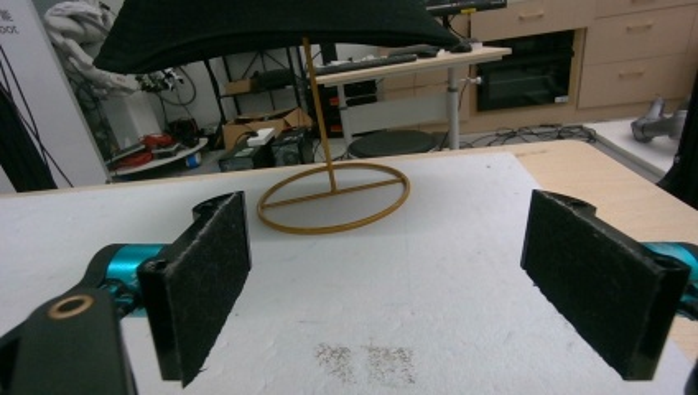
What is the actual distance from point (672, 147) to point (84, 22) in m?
3.426

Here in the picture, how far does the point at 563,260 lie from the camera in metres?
0.084

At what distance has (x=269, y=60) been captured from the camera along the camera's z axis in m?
3.160

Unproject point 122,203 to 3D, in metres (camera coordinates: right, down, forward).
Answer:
(-0.285, 0.008, 0.449)

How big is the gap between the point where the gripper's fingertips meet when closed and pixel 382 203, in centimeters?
22.8

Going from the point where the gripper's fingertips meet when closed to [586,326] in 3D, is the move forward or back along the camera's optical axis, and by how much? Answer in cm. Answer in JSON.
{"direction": "back", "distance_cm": 3.5}

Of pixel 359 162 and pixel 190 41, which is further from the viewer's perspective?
pixel 359 162

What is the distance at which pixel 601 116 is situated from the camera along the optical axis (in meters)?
2.365

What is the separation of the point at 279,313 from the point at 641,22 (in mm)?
2843

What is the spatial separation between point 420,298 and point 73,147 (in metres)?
2.474

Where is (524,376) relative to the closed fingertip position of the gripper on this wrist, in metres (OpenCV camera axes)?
(0.071, 0.075, 0.048)

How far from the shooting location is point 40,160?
1.229m

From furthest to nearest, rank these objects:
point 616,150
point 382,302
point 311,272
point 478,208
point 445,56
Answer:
point 616,150
point 445,56
point 478,208
point 311,272
point 382,302

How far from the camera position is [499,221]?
282mm

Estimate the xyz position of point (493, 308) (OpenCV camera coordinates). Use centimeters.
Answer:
(8.1, 6.3, 20.1)

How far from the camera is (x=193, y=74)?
3.098m

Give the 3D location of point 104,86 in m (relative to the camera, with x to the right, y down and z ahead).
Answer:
(-1.658, -0.750, 2.411)

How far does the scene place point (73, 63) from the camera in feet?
7.134

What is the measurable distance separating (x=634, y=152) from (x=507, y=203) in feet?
6.339

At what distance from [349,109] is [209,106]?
72.61 inches

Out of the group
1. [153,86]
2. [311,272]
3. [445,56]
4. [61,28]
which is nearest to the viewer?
[311,272]

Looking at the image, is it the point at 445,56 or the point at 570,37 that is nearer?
the point at 445,56

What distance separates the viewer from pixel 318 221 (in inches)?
12.79

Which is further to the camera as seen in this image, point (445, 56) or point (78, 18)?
point (78, 18)

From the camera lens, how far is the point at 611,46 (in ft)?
7.204

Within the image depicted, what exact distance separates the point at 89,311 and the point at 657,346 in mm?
96

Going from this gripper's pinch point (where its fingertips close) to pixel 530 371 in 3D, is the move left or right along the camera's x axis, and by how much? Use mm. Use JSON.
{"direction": "right", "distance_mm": 74}
